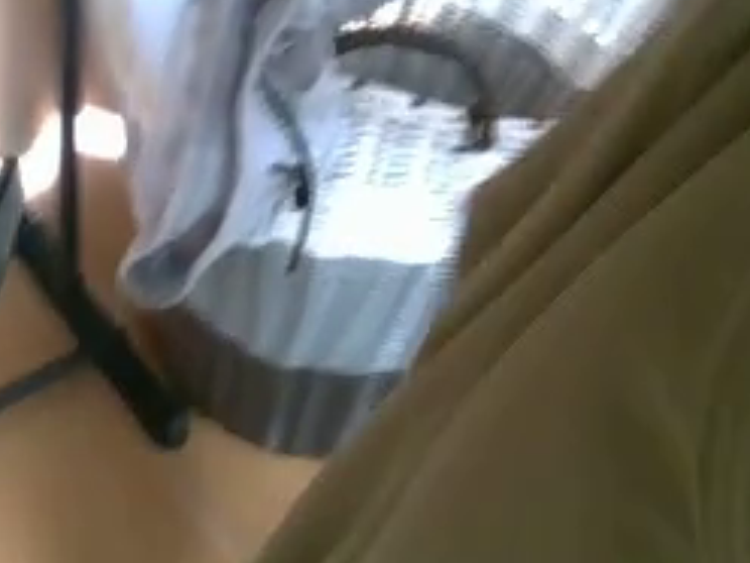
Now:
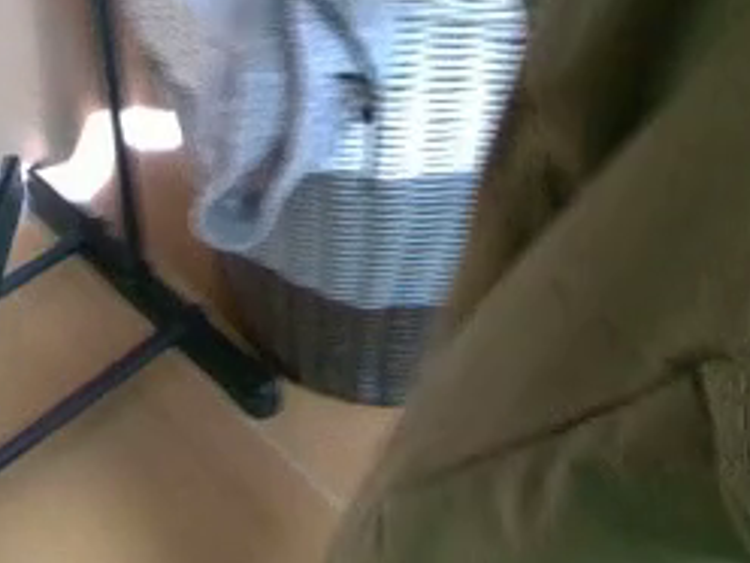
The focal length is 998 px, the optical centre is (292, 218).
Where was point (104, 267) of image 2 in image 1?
[37, 273]
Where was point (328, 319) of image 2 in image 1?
[242, 370]
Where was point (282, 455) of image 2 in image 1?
[185, 484]
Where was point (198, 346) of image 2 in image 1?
[117, 368]
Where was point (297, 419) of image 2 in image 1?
[203, 453]
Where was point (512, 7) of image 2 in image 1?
[458, 118]
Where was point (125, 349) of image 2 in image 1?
[47, 358]
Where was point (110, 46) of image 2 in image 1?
[72, 72]
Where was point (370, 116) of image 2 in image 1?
[305, 201]
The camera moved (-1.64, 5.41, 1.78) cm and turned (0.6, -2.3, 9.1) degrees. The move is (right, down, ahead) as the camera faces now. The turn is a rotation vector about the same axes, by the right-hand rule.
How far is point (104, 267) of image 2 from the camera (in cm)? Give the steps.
Same point in image 1: (37, 273)
Lens distortion: small
With the camera's turn undone = (37, 273) rotated by (-0.6, 2.3, -9.1) degrees = (91, 319)
Shift in y = 319 - 267 = 52 px
Pixels from centre = 319 - 218 = 101 px
Depth = (focal length × move down - pixels from centre × move ahead) / shift = (998 × 5.41 - 101 × 1.78) / 52 = (5399.18 - 179.78) / 52 = 5219.4 / 52 = 100.4 cm
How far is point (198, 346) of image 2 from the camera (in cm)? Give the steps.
Same point in image 1: (117, 368)
Lens distortion: small
With the camera's turn undone = (117, 368) rotated by (-0.6, 2.3, -9.1) degrees = (184, 400)
Shift in y = 400 - 346 = 54 px
Pixels from centre = 400 - 218 = 182 px
Depth = (focal length × move down - pixels from centre × move ahead) / shift = (998 × 5.41 - 182 × 1.78) / 54 = (5399.18 - 323.96) / 54 = 5075.22 / 54 = 94.0 cm
